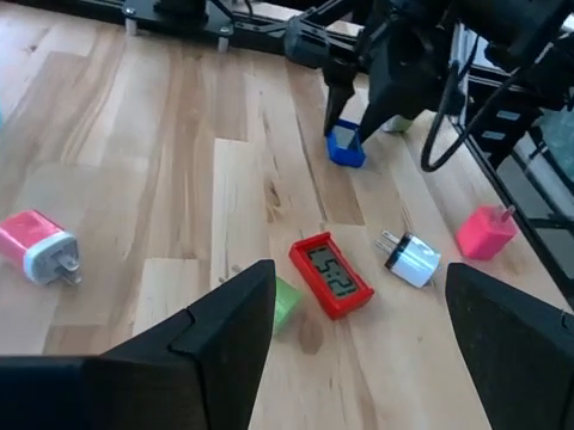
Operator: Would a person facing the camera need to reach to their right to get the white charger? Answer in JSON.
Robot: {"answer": "no"}
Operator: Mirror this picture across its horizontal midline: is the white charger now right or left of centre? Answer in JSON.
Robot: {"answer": "right"}
